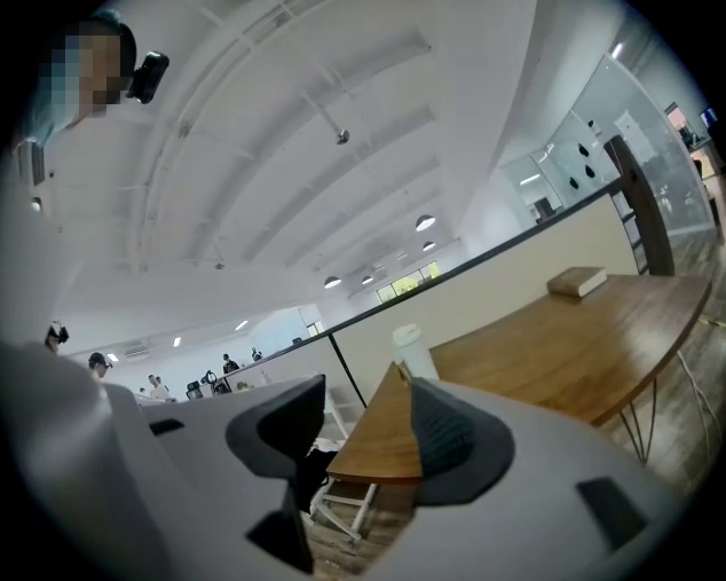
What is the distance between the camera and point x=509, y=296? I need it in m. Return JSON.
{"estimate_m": 0.6}
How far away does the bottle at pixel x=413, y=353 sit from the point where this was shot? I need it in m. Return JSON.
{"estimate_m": 0.4}
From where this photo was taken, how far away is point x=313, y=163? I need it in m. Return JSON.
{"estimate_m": 2.6}
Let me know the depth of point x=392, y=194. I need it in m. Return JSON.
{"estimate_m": 4.1}
